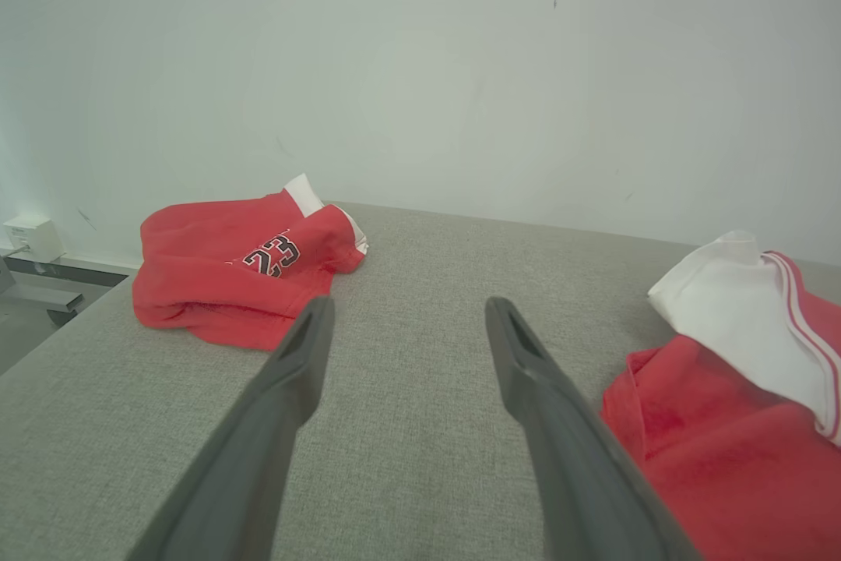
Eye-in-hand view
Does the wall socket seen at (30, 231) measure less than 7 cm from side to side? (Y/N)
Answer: N
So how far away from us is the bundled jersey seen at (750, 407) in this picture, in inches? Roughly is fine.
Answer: 8 in.
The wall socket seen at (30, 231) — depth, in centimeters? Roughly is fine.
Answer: 74 cm or so.
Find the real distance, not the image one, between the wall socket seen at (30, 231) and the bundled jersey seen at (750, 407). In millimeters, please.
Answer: ~1126 mm
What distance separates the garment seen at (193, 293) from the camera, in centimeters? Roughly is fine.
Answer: Roughly 24 cm.
